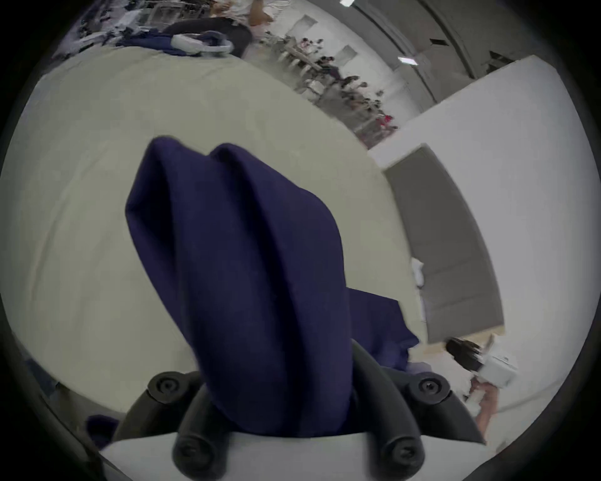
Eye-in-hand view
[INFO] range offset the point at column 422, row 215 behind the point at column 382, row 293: 0.292 metres.
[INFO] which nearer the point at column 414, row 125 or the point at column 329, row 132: The point at column 329, row 132.
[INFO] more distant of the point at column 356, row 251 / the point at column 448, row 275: The point at column 448, row 275.
